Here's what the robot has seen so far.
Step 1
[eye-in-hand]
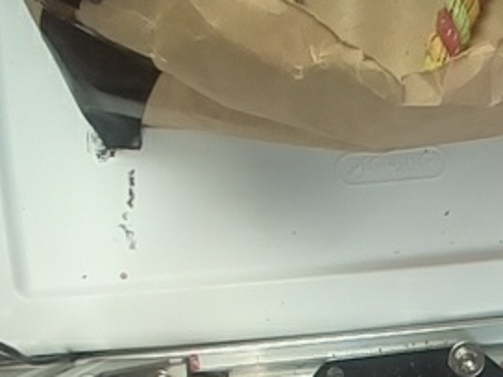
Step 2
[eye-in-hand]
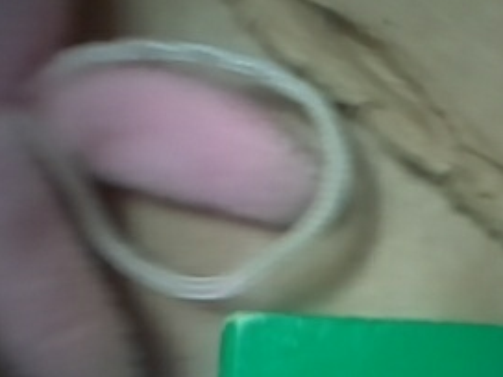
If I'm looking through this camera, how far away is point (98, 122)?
approximately 2.8 in
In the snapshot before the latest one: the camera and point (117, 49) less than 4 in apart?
no
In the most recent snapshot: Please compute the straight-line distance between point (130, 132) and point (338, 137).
approximately 0.9 in
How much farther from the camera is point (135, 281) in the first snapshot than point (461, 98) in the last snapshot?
9.4 in
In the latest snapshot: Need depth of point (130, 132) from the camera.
approximately 2.8 in
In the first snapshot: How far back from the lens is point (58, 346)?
approximately 12.5 in
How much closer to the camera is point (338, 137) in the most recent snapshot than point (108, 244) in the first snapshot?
9.8 in
